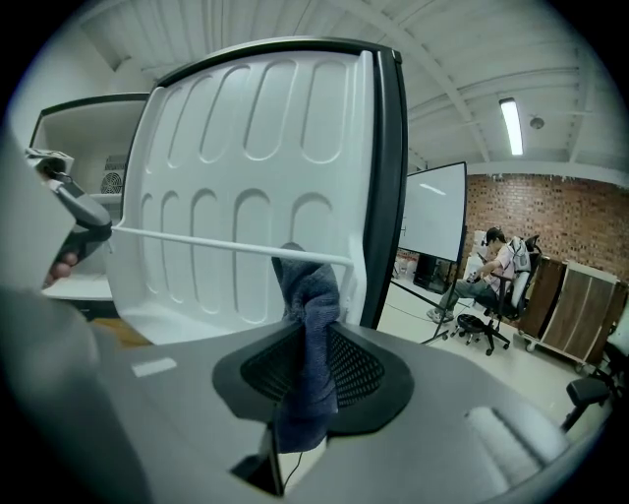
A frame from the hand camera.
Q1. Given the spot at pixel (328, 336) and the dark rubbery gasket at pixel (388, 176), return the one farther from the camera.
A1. The dark rubbery gasket at pixel (388, 176)

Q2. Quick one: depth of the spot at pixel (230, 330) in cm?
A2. 16.2 centimetres

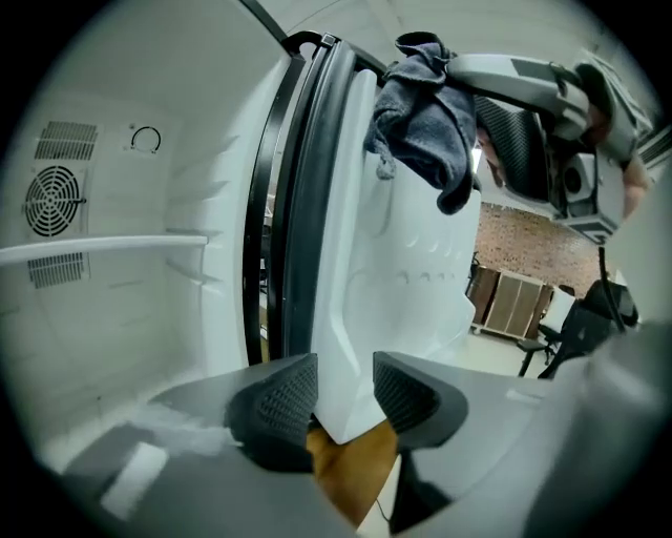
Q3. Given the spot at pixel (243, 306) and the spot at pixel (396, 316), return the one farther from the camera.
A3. The spot at pixel (396, 316)

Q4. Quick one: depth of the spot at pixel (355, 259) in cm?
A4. 13.9 centimetres

